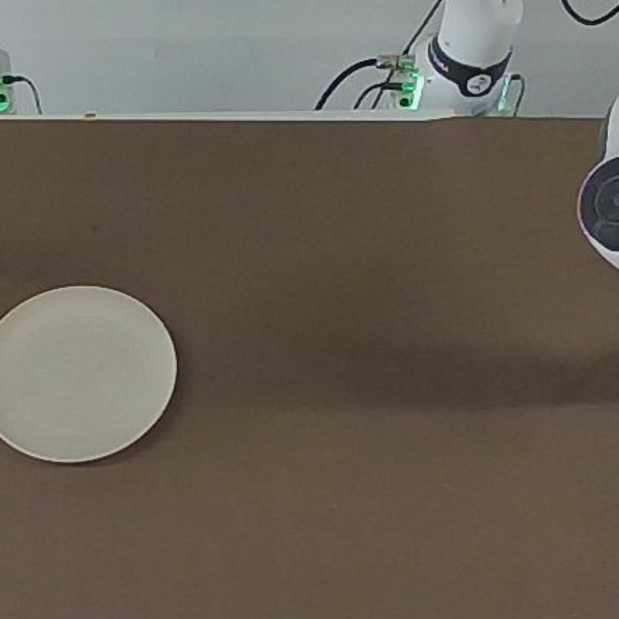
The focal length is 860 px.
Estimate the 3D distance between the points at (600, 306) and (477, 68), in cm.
42.8
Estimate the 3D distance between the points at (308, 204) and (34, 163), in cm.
38.3
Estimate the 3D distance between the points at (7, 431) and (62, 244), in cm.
27.4
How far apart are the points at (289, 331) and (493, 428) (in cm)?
25.6
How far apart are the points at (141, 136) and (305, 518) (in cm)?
59.0
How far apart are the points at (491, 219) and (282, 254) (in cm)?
28.5
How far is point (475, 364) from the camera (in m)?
1.018
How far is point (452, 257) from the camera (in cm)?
111.0
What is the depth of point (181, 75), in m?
1.996
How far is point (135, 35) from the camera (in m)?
1.895
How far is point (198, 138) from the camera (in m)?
1.229
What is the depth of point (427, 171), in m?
1.202
